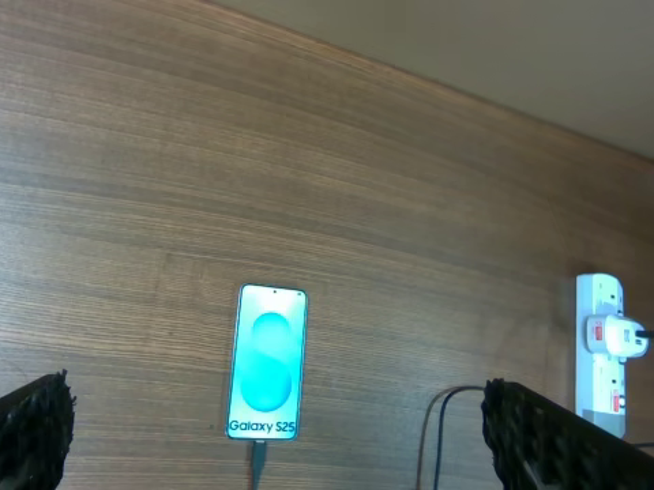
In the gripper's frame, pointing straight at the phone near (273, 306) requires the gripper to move down.
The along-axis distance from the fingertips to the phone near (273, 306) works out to 30 cm.
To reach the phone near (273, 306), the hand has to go left.
